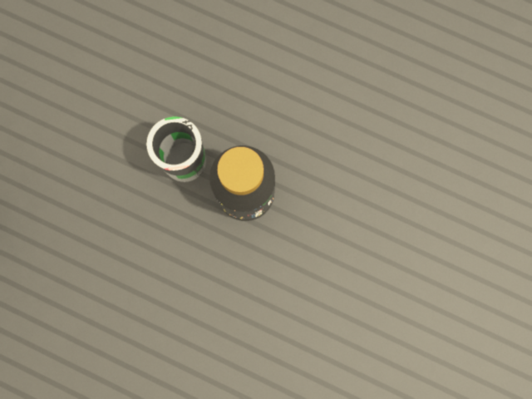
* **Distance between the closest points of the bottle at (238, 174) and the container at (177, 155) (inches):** 0.5 inches
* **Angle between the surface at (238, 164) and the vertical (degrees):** 90°
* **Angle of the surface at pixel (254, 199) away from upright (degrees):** 28°
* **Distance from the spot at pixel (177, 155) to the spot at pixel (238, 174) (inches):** 4.4 inches
